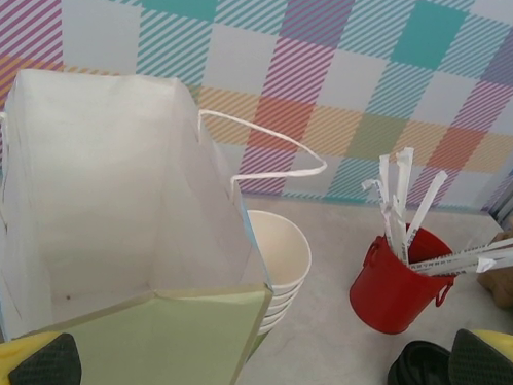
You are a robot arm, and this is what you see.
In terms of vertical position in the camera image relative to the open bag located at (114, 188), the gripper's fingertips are further down.
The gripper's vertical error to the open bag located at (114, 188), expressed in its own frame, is 0.079 meters down.
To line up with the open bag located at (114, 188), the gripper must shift left.
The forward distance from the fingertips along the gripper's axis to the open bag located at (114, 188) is 0.266 meters.
